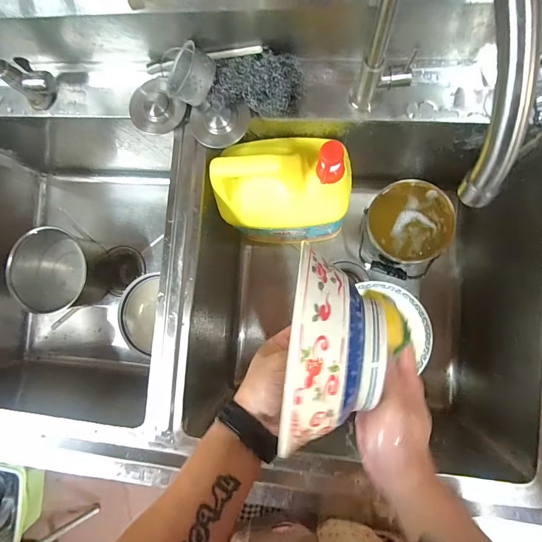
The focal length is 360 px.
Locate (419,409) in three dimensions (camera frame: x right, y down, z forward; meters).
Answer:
(0.127, 0.119, 0.307)

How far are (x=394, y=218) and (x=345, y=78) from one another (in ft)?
0.78

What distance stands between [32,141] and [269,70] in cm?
62.6

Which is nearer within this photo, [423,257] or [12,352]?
[423,257]

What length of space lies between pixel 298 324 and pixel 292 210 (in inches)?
12.67

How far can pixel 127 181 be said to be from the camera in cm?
82.4

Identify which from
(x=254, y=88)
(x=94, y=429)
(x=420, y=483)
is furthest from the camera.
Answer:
(x=94, y=429)

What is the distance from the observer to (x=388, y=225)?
2.017 ft

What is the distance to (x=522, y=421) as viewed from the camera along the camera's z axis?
471 millimetres

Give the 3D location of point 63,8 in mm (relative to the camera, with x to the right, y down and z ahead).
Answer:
(-269, -341, 466)

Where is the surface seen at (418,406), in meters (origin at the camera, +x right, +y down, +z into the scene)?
(0.127, 0.117, 0.309)

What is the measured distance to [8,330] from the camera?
2.952ft

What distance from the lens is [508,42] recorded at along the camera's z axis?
0.569 feet

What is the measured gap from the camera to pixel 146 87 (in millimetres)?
513

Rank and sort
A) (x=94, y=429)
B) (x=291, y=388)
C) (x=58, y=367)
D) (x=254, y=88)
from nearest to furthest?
(x=291, y=388) → (x=254, y=88) → (x=94, y=429) → (x=58, y=367)

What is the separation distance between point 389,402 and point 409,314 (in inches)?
13.41

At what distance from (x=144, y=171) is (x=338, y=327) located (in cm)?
70.8

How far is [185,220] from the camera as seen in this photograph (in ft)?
1.66

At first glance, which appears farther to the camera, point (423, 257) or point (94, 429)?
point (423, 257)

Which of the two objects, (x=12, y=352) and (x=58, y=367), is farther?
(x=12, y=352)

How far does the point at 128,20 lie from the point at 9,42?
238mm

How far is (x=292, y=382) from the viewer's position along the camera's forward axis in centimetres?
24.2

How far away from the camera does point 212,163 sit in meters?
0.49
